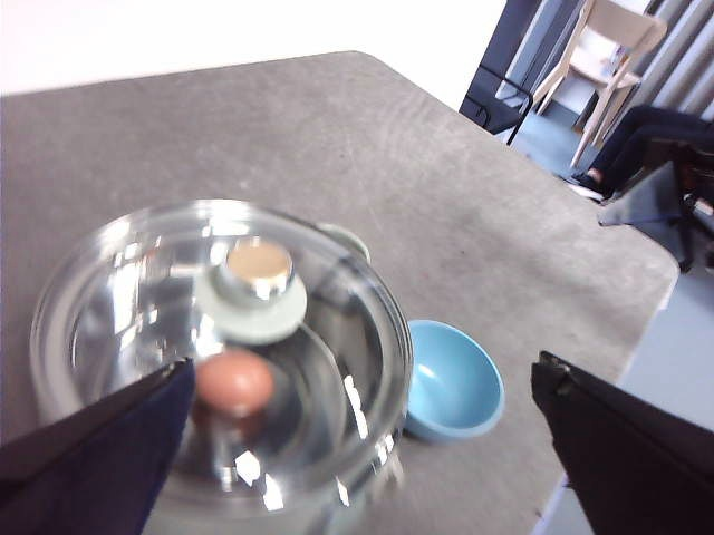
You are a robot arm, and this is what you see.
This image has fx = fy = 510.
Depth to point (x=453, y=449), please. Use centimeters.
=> 48.0
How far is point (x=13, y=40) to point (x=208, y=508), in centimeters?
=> 64.6
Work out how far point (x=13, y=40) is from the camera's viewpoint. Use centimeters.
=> 62.1
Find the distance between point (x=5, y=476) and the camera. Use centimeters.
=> 6.5
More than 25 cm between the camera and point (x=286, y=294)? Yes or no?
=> Yes
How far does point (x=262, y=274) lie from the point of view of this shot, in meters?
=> 0.305
